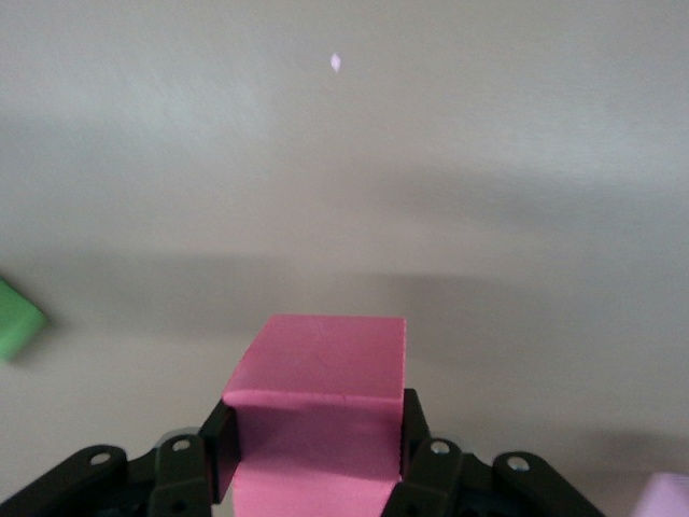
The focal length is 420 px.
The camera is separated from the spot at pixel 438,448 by 11 centimeters.
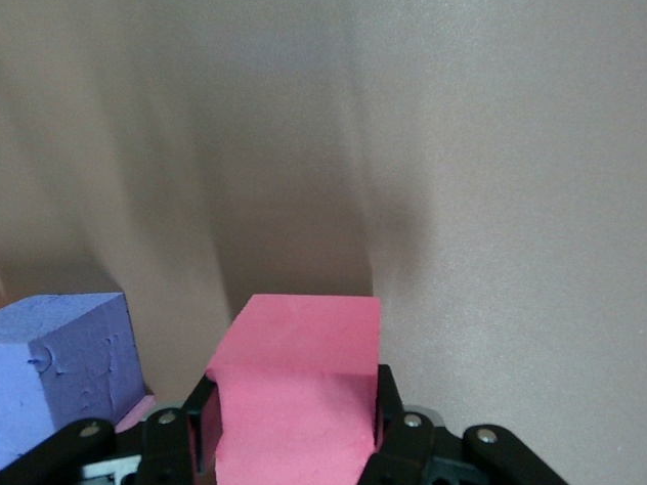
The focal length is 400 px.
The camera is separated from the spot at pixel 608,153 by 16 centimeters.
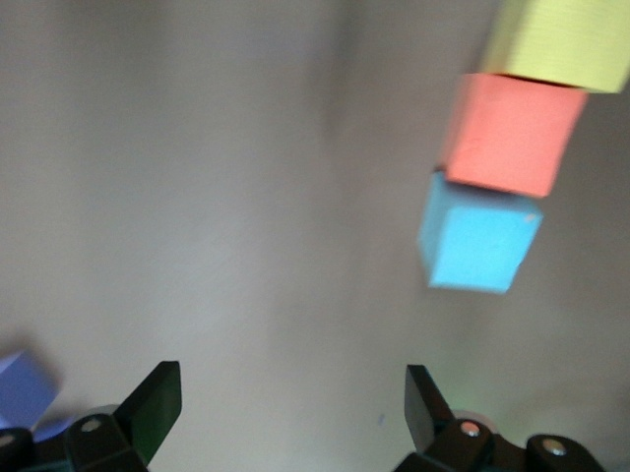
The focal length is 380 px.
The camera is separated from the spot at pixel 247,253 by 33 centimeters.
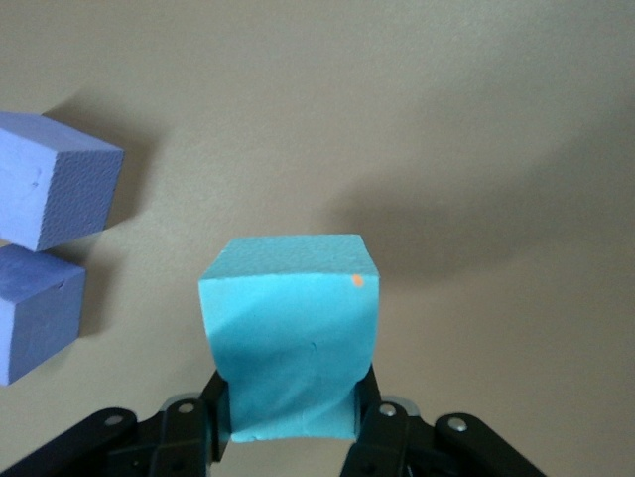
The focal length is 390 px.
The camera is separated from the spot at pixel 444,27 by 21 centimeters.
